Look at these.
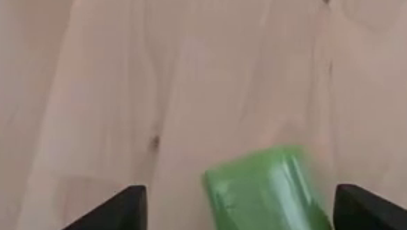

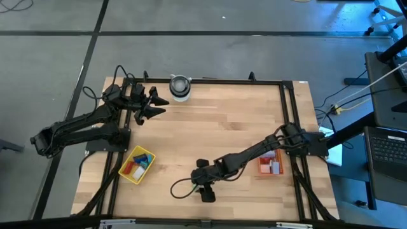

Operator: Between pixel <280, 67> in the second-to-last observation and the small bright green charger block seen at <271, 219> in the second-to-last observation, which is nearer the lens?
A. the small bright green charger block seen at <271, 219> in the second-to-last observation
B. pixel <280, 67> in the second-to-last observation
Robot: A. the small bright green charger block seen at <271, 219> in the second-to-last observation
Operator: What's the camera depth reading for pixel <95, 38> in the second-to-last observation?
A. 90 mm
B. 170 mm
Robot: B. 170 mm
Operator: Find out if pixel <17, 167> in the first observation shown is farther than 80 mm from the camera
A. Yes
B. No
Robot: A. Yes
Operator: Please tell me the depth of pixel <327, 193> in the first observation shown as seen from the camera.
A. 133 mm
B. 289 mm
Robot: A. 133 mm
